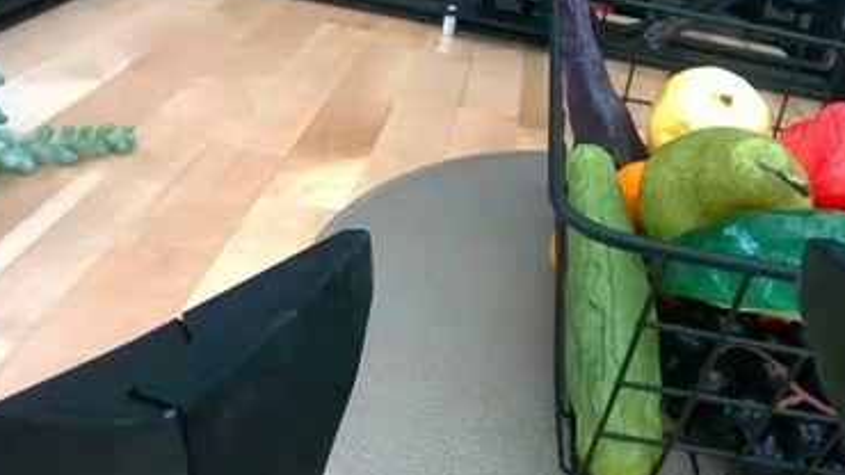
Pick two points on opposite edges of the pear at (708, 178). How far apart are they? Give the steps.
Real size: about 7.1 cm
Opposite edges: (640, 194), (794, 158)
Size in the image = sqrt((794 - 640)^2 + (194 - 158)^2) = 158 px
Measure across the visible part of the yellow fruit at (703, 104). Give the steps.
Real size: about 6.7 cm
Opposite edges: (651, 112), (762, 96)
Size in the image = sqrt((762 - 651)^2 + (112 - 96)^2) = 112 px
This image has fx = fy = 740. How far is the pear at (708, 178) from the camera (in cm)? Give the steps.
Depth = focal length * real size / size in the image = 740 * 7.1 / 158 = 33.3 cm
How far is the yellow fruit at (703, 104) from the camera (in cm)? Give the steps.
Depth = focal length * real size / size in the image = 740 * 6.7 / 112 = 44.3 cm
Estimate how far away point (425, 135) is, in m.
0.536
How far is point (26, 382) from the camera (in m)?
0.278
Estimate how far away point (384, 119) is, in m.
0.546
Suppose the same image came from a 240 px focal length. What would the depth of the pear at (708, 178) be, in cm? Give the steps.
Depth = focal length * real size / size in the image = 240 * 7.1 / 158 = 10.8 cm
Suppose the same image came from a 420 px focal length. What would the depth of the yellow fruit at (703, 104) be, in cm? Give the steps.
Depth = focal length * real size / size in the image = 420 * 6.7 / 112 = 25.1 cm
